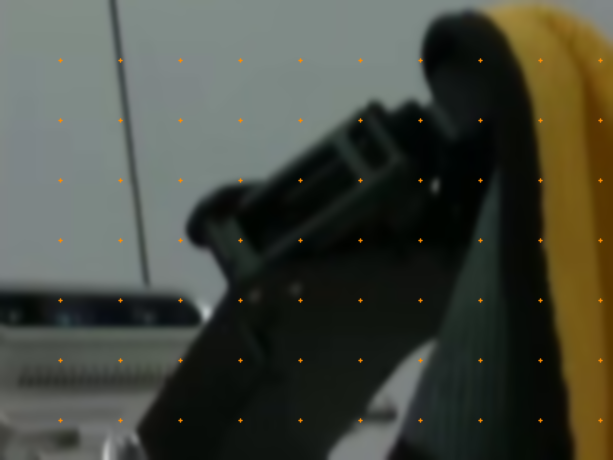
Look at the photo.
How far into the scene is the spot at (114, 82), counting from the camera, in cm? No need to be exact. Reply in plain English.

Roughly 81 centimeters.

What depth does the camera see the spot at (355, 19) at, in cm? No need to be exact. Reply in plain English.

Somewhere near 82 centimeters.

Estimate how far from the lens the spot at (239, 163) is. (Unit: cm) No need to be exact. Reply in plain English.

It's 80 centimeters away.

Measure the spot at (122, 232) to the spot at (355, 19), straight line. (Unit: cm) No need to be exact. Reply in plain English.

About 21 centimeters, straight-line.

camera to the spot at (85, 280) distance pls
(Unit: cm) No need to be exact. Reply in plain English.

The spot at (85, 280) sits about 79 centimeters away.

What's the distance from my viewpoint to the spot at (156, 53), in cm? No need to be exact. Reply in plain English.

It's 81 centimeters away.

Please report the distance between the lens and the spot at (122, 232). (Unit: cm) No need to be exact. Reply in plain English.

It's roughly 79 centimeters from the lens.

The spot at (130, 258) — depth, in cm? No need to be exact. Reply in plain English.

The camera is 79 centimeters from the spot at (130, 258).

